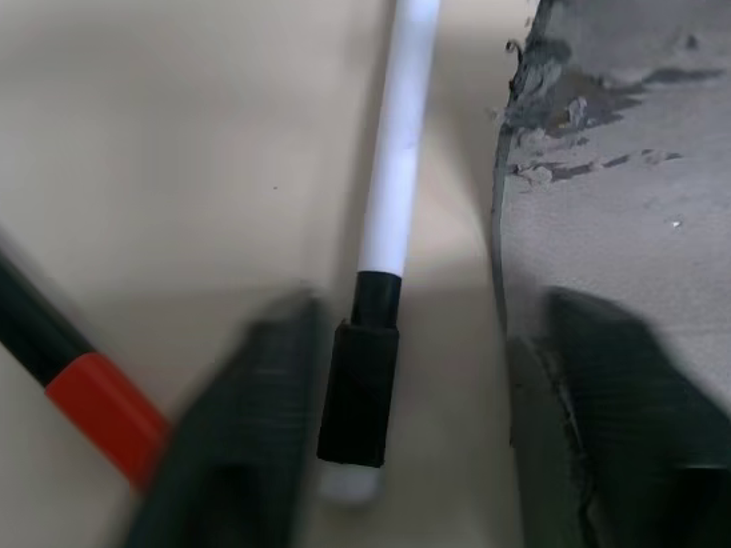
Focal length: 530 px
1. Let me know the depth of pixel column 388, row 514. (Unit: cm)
9.7
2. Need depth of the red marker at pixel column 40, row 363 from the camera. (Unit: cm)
9.8
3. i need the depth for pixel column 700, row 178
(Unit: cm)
11.2
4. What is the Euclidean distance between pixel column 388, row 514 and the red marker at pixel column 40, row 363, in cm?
6.9
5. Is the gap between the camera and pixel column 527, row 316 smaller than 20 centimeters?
Yes.
